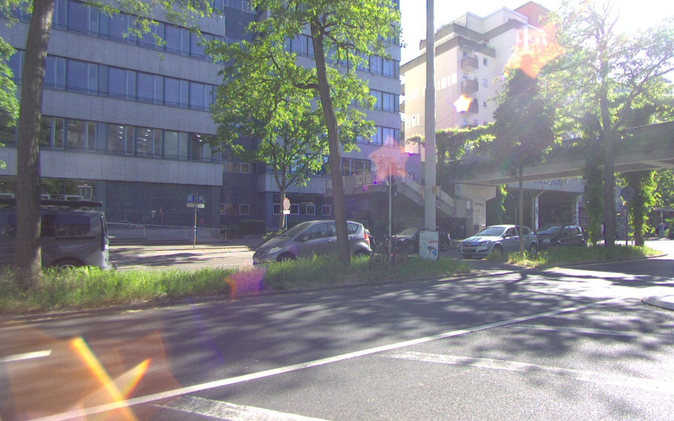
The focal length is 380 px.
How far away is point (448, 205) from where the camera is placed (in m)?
29.6

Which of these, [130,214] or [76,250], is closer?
[76,250]

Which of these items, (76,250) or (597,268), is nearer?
(76,250)

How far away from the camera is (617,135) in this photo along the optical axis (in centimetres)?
2006

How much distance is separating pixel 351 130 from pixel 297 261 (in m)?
13.1

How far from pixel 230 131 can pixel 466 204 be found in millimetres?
18010

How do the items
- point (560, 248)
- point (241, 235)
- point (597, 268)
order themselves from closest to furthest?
point (597, 268)
point (560, 248)
point (241, 235)

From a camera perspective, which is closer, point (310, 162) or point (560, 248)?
point (560, 248)

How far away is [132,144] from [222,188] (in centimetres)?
981

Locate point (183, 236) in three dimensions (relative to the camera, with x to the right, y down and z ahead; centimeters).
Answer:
(-987, 160, 2431)

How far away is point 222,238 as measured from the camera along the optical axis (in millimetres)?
25239

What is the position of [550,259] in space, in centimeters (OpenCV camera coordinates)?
(790, 173, 1391)

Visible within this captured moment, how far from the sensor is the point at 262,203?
3676cm

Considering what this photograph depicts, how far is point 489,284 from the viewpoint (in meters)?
8.88

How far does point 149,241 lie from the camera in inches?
907

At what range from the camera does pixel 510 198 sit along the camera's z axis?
49498 mm

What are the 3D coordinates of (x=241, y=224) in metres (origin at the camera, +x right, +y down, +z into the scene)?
(-7.52, 1.01, 29.66)

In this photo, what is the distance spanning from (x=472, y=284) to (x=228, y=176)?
2995 cm

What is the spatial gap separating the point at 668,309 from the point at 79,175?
96.1 feet

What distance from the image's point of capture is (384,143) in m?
41.8

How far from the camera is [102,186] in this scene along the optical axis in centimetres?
2542

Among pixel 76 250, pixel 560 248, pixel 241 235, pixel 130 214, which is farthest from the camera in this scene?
pixel 241 235

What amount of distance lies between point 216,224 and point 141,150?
23.8 feet
